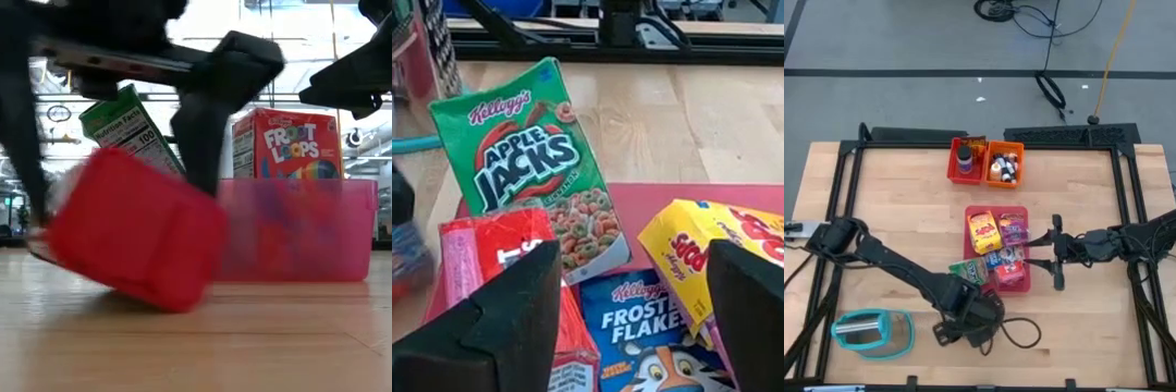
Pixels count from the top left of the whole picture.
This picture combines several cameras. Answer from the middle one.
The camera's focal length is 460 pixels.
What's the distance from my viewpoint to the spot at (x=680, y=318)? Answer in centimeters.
approximately 24.6 centimeters

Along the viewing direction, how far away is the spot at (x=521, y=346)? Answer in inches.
approximately 2.8 inches

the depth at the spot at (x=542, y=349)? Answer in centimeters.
approximately 8.5 centimeters

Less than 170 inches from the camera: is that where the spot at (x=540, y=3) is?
yes

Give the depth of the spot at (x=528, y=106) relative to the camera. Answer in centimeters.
approximately 24.7 centimeters

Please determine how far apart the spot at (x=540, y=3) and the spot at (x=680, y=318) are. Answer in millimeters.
approximately 2165 millimeters

